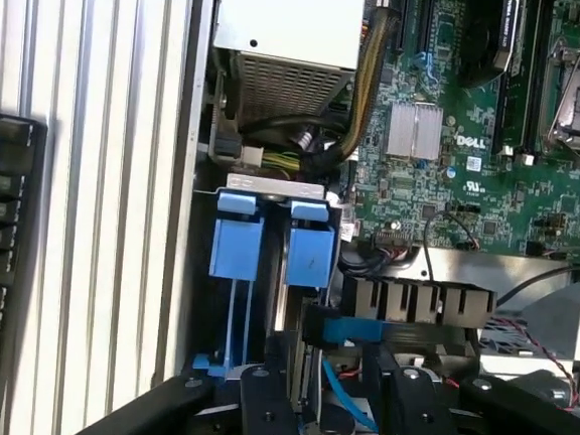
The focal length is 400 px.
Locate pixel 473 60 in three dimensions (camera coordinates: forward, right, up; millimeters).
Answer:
(291, 137, 116)

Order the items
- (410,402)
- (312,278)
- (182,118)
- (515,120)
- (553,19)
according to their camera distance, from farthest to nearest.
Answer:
(553,19)
(515,120)
(312,278)
(182,118)
(410,402)

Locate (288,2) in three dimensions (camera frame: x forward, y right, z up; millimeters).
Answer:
(169, -1, 92)

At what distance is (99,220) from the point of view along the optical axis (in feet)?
1.08

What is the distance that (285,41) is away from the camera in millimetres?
169

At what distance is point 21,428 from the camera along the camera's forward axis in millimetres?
330

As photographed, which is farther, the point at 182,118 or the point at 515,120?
the point at 515,120

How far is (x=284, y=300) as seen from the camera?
0.19 meters

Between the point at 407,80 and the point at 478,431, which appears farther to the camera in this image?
the point at 407,80

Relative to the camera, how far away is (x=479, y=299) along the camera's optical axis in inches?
10.32

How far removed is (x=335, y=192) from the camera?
268 mm

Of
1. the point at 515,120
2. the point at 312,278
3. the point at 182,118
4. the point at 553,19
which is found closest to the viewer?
the point at 182,118

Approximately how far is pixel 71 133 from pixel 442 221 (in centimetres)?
31.5

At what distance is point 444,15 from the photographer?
32.8 cm

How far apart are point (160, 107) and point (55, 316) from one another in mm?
194

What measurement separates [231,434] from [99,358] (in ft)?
0.96

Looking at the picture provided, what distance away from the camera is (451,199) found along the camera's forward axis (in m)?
0.34

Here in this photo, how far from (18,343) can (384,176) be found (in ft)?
1.08

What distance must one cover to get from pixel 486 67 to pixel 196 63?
213 millimetres

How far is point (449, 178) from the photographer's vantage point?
330 mm

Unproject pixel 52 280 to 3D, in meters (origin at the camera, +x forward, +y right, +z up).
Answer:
(0.326, -0.195, -0.052)

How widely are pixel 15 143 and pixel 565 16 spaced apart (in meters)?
0.46
